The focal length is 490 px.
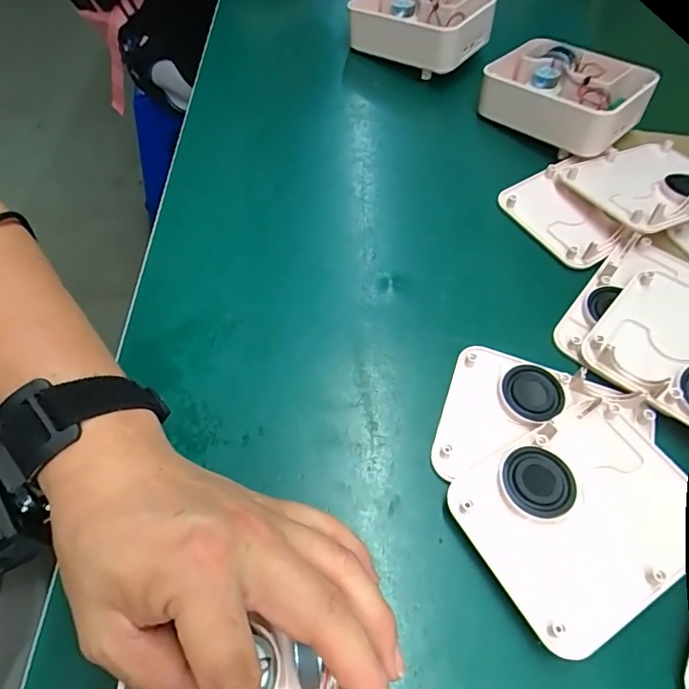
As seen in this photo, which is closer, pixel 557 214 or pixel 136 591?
pixel 136 591

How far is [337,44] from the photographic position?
59.3 cm

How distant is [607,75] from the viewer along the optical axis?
17.34 inches

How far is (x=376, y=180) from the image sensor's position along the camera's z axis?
16.87 inches

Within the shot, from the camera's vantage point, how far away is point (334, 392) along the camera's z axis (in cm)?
31.6

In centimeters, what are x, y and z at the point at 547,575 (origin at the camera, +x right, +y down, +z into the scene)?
(10.2, 11.6, 24.9)

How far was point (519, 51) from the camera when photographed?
477mm

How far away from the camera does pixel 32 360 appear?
0.229 metres

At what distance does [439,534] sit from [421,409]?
7.5cm

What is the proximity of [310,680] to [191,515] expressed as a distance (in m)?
0.092

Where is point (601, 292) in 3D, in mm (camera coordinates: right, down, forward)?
(186, -37, 357)

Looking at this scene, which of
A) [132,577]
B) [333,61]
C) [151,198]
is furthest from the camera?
[151,198]

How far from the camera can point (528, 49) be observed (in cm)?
47.3

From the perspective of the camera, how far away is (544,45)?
47.6cm

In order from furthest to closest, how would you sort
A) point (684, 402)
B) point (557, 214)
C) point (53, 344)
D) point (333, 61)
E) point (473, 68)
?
1. point (333, 61)
2. point (473, 68)
3. point (557, 214)
4. point (684, 402)
5. point (53, 344)

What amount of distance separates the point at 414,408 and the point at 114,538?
0.611 ft

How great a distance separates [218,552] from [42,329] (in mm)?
145

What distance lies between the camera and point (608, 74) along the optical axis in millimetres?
441

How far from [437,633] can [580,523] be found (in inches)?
3.75

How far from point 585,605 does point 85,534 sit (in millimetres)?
229

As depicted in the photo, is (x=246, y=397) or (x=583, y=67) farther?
(x=583, y=67)

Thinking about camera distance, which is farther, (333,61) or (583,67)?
(333,61)

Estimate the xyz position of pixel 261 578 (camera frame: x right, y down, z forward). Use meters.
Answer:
(-0.032, 0.090, 0.190)
